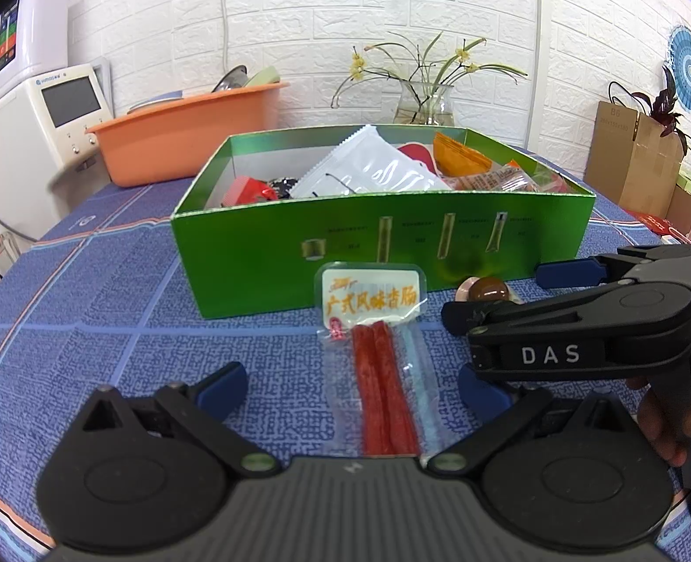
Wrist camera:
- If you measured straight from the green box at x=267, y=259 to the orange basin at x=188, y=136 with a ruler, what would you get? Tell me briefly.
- ~327 millimeters
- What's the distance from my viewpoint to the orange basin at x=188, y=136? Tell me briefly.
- Close to 376 millimeters.
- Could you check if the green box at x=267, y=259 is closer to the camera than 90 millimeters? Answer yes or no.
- No
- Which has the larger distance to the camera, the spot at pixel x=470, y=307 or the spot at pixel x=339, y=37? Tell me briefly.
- The spot at pixel x=339, y=37 lies farther out.
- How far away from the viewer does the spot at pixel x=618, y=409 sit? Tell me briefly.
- The camera is 62 millimeters from the spot at pixel x=618, y=409.
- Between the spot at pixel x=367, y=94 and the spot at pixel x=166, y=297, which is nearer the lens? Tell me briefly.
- Pretty sure it's the spot at pixel x=166, y=297.
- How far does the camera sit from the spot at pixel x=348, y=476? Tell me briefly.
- 55 millimeters.
